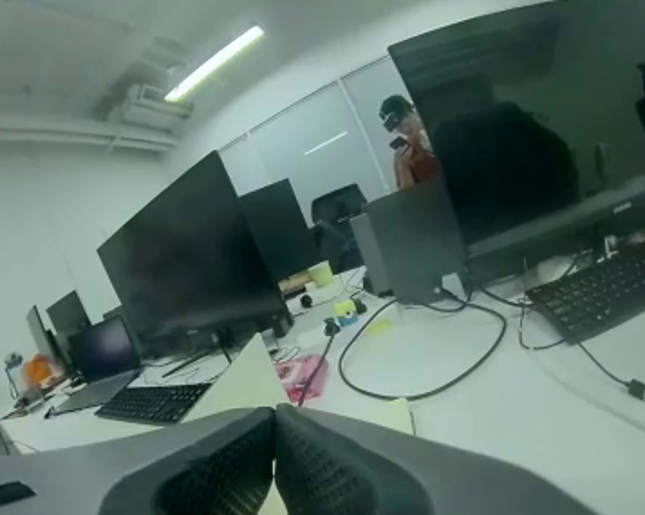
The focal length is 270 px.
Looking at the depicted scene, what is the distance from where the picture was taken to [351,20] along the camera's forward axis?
2788 millimetres

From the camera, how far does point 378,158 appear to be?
3.072 m

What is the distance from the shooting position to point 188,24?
2.413m

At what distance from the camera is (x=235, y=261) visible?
0.561m

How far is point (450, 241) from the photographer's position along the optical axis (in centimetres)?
55.8

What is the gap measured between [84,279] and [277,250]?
8.364 ft

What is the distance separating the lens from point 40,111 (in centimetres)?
193.1

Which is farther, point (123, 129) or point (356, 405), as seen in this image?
point (123, 129)

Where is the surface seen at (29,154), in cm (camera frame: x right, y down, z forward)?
(-310.7, -120.4, 186.2)

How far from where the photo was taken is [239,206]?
1.714ft

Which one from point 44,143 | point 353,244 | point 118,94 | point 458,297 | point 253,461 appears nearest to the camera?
point 253,461

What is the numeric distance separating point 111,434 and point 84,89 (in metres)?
3.965

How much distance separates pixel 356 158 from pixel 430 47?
2890mm

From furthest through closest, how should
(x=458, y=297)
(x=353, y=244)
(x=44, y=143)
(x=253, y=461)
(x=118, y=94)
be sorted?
(x=118, y=94) > (x=44, y=143) > (x=353, y=244) > (x=458, y=297) > (x=253, y=461)

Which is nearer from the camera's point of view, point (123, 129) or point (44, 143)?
point (44, 143)

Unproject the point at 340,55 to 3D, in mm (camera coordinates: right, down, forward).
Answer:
(296, -2426, 2929)

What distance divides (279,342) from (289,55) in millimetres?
3684

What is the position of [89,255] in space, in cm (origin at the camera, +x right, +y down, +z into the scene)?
(-251.3, -4.5, 232.2)

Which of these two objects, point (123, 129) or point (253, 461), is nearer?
point (253, 461)

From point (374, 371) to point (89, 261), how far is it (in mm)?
3200

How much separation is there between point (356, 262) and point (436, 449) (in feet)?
5.099

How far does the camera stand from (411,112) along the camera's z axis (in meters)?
1.502

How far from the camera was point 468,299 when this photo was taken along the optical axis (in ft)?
1.772
